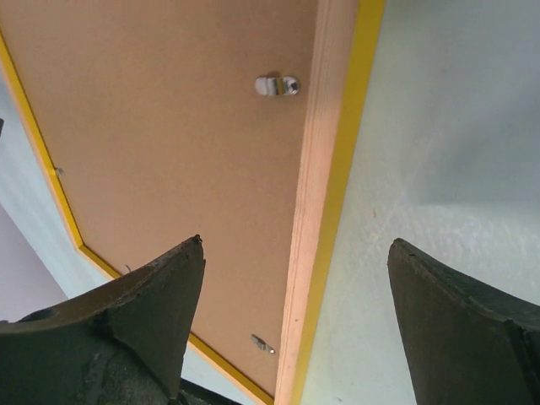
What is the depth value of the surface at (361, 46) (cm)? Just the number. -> 13.3
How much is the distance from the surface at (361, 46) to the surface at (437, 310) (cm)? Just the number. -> 9.6
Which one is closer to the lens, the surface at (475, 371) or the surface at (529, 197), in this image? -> surface at (475, 371)
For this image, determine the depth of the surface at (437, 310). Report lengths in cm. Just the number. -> 9.3
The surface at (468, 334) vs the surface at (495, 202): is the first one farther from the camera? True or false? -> false
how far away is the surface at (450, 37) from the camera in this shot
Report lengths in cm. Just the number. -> 11.5
